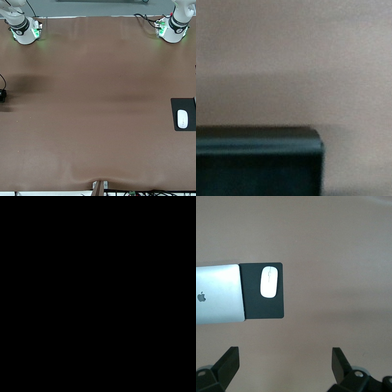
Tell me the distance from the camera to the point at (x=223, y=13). 13.1 cm
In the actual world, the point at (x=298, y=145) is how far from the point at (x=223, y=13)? 5.3 cm
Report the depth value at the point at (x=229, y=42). 13.4 cm
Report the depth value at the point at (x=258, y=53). 13.7 cm
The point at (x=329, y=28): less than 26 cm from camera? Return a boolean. true
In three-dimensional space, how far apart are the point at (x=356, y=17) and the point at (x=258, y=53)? 3.7 cm
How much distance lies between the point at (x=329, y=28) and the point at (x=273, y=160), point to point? 5.1 cm
